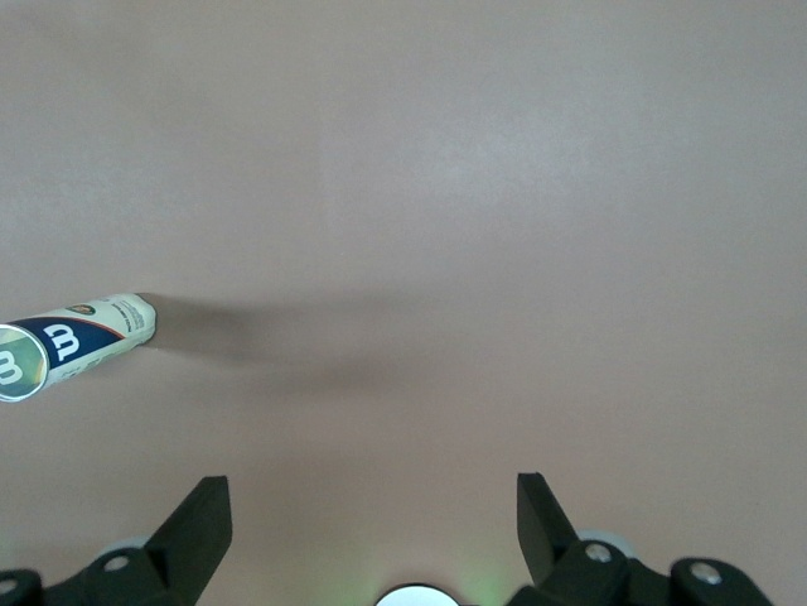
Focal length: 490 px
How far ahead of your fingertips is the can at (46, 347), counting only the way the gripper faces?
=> Looks like 30.0 centimeters.
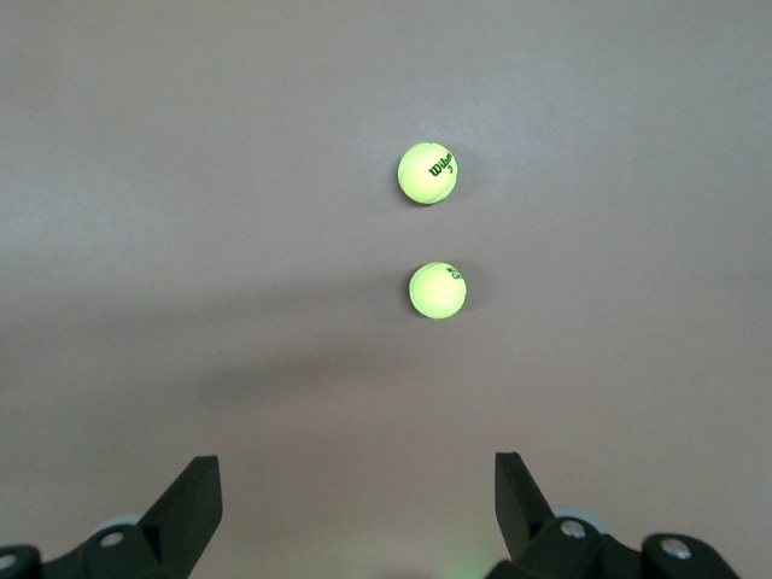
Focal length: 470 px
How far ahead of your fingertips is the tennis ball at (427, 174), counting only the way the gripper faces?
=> Looks like 36.6 centimeters.
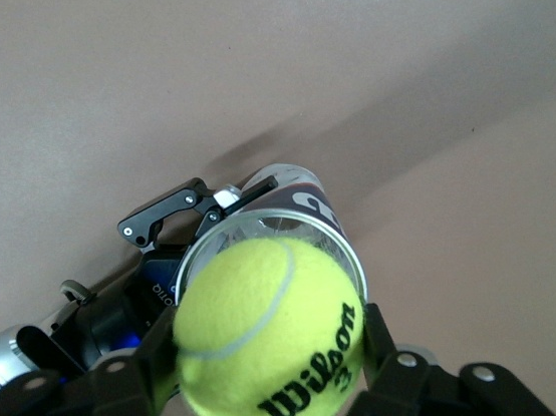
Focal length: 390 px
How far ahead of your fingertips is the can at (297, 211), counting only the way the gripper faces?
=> Looks like 1.3 centimeters.
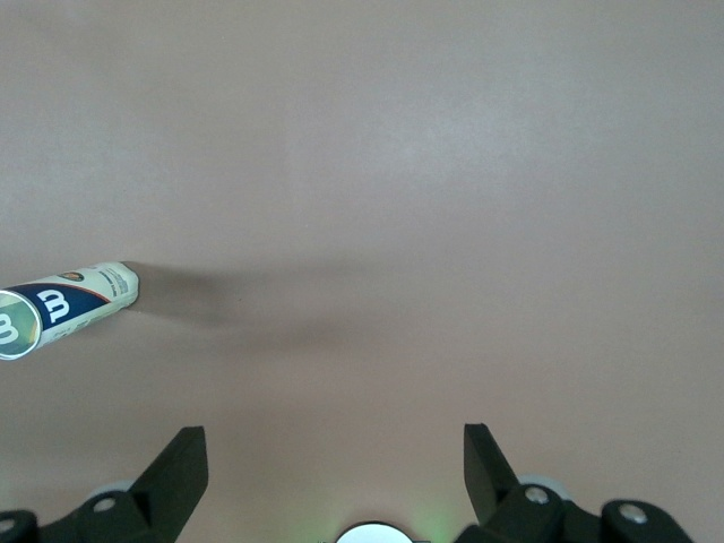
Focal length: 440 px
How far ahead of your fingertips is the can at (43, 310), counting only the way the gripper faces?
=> Looks like 30.4 centimeters.
